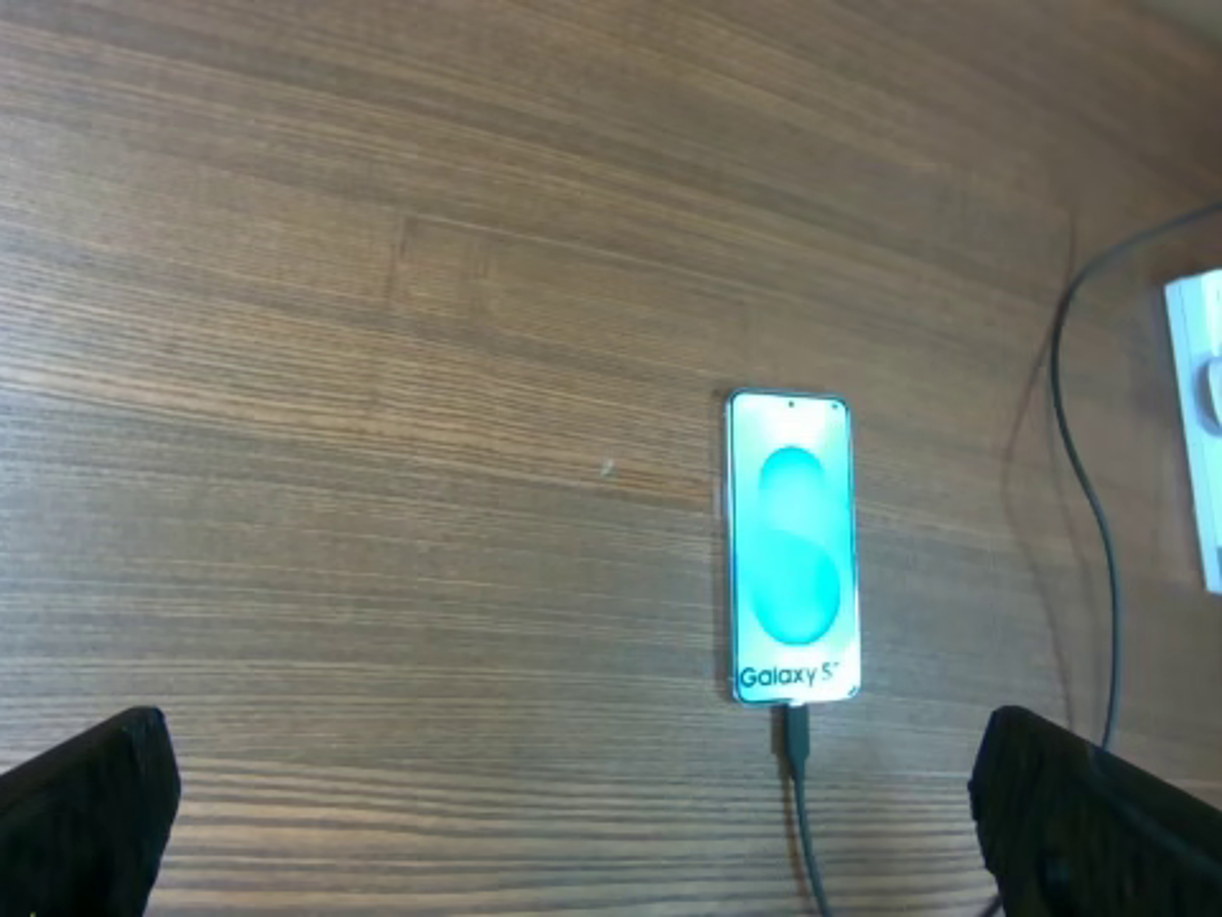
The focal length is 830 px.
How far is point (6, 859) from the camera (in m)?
0.068
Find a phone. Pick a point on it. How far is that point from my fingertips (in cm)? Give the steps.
Where the fingertips would meet: pixel (573, 752), depth ≈ 9.5 cm
Phone: pixel (793, 533), depth ≈ 39.3 cm
Forward = object depth − fingertip depth = 39.3 − 9.5 = 29.8 cm
Right of the fingertips ≈ 10.1 cm
Down from the fingertips ≈ 0.1 cm
Straight-line distance = √(forward² + right² + down²) = √(29.8² + 10.1² + 0.1²) = 31.5 cm
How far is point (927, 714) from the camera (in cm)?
42.2
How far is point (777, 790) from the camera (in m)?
0.383
